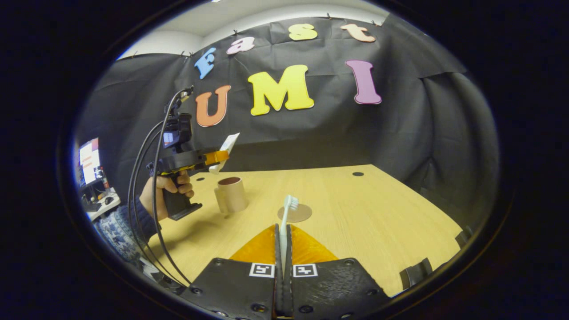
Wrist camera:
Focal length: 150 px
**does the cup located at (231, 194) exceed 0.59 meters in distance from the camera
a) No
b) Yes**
a)

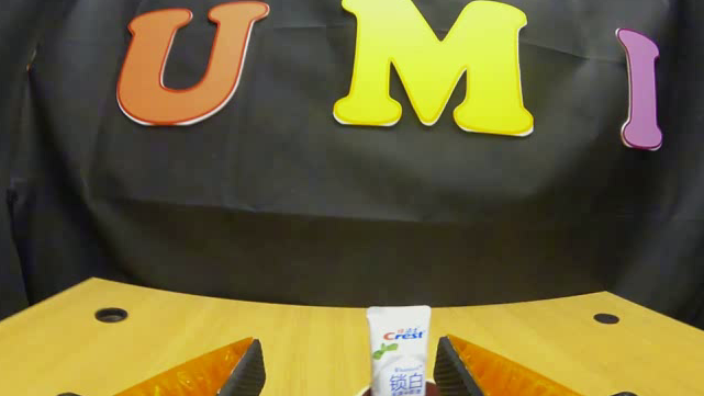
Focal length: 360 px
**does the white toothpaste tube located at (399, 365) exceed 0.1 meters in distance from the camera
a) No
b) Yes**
b)

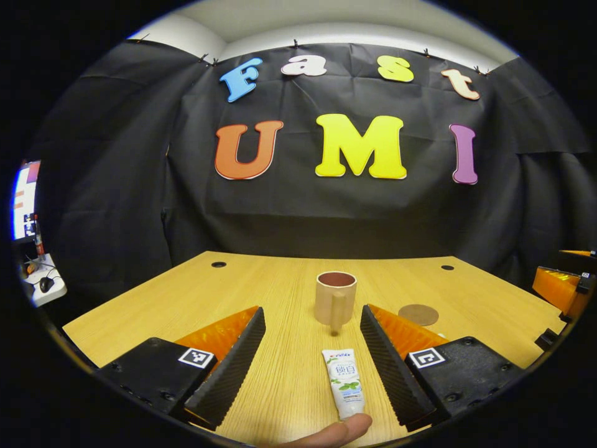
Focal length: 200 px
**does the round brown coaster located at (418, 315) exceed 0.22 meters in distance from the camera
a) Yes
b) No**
a)

